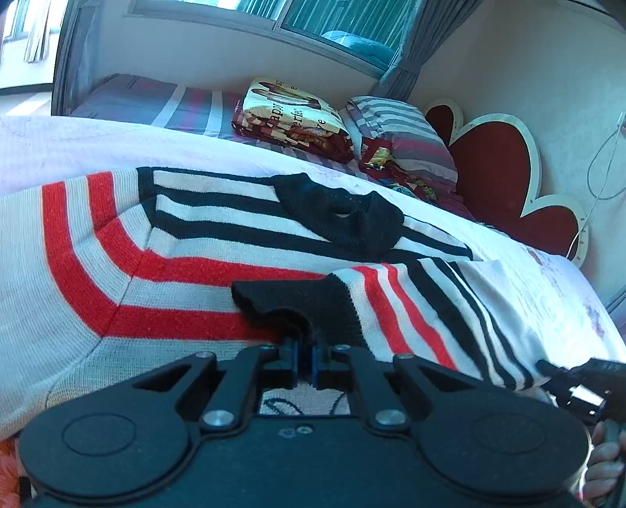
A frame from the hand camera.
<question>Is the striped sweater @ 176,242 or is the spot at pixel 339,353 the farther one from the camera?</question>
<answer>The striped sweater @ 176,242</answer>
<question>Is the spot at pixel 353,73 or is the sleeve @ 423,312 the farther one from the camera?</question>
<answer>The spot at pixel 353,73</answer>
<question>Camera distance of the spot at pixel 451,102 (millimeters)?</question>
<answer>1462 millimeters</answer>
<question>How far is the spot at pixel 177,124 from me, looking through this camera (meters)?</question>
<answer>0.886 meters</answer>
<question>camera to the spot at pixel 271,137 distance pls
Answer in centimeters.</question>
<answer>101.3 centimeters</answer>
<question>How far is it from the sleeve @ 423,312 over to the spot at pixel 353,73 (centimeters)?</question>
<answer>171.7 centimeters</answer>
